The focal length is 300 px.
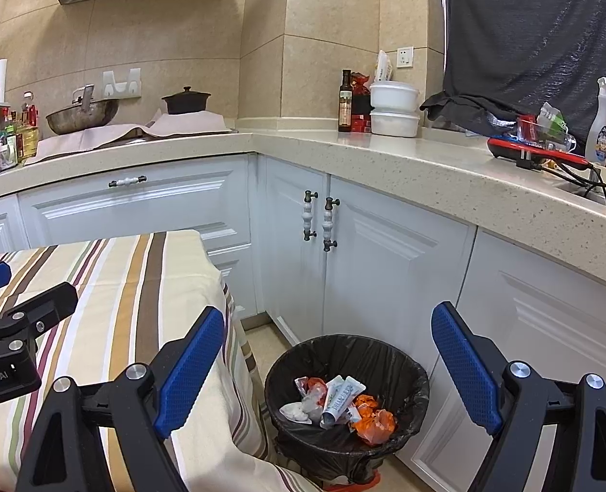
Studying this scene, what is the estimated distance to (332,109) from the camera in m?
1.050

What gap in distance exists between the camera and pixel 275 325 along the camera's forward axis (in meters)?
1.208

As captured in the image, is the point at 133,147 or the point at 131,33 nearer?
the point at 133,147

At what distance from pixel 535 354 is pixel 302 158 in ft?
1.866

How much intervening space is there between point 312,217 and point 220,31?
1140mm

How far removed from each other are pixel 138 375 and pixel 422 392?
0.454 metres

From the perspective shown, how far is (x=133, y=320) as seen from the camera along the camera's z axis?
32.4 centimetres

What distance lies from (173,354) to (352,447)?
1.339 ft

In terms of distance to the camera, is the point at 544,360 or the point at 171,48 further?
the point at 171,48

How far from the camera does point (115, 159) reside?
0.681 meters

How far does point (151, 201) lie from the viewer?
792 millimetres

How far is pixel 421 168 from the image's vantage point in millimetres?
359

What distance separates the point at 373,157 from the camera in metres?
0.435

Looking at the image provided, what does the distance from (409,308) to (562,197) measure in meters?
0.315

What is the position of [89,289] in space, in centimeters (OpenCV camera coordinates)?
(-33.5, 7.1, 37.2)

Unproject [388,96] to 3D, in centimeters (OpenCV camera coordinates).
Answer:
(27.7, -49.1, 86.1)

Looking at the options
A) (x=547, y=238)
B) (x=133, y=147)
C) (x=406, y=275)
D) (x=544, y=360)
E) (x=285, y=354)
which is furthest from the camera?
(x=133, y=147)

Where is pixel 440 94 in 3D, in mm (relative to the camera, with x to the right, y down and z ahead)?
(507, -562, 915)

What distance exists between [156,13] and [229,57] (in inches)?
17.84

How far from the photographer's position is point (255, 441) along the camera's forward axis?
0.350 metres

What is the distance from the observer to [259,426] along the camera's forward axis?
40.3 centimetres

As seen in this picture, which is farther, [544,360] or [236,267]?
[236,267]

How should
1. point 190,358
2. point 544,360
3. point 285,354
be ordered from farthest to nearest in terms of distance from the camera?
point 285,354
point 544,360
point 190,358
